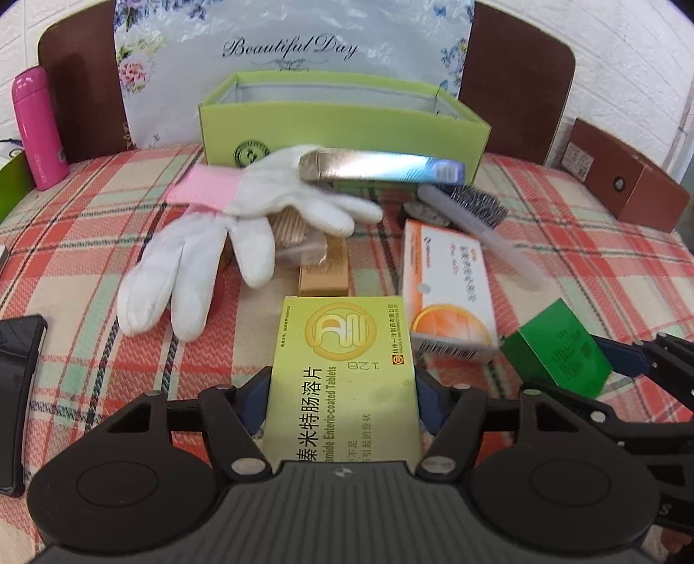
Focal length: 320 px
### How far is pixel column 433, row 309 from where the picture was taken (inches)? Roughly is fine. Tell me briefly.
In this image, the depth of pixel column 433, row 309 is roughly 8 in.

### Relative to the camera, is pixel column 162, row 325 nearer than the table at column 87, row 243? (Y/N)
Y

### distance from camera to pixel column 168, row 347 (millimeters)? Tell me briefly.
Pixel column 168, row 347 has a depth from the camera of 179 mm.

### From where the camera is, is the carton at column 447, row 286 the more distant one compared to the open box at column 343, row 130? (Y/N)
N

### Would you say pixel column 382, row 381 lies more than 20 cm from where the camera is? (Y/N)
N

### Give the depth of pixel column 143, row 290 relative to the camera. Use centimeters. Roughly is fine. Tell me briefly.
Measured from the camera, pixel column 143, row 290 is 15 cm away.

